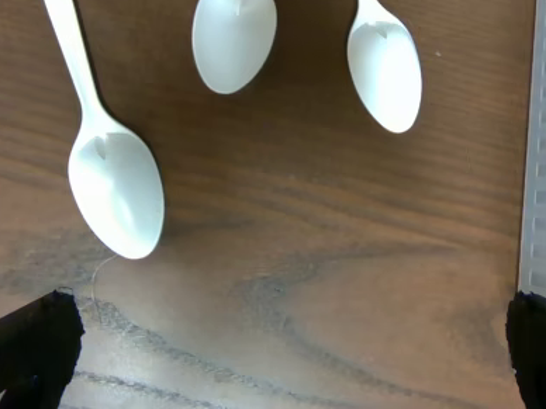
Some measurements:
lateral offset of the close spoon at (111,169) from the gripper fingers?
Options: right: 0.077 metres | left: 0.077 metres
left: 0.077 metres

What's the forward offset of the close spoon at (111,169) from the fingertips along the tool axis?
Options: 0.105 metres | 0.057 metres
0.105 metres

